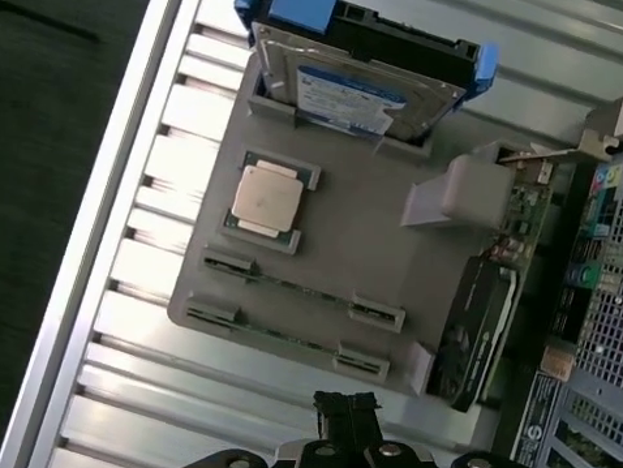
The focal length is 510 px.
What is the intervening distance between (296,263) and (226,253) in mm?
51

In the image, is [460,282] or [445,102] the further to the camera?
[460,282]

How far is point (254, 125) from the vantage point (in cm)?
37.1

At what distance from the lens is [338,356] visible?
353mm

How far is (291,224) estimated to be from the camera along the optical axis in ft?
1.18

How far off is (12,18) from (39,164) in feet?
1.18

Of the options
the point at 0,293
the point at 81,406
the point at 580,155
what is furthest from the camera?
the point at 0,293

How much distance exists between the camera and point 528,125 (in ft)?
1.25

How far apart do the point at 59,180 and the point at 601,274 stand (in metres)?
1.19

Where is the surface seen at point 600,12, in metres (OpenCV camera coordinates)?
(0.223, -0.171, 0.383)

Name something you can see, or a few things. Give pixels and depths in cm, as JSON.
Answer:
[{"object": "floor", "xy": [9, 227], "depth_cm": 120.4}]

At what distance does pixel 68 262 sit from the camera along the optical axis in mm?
377

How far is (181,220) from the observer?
378mm

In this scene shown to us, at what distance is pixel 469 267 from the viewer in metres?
0.34

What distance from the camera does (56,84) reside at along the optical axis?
3.979 feet

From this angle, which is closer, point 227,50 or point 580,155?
point 580,155

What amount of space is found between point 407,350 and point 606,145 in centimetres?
19.0

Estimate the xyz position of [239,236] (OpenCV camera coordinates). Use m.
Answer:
(-0.050, 0.002, 0.360)
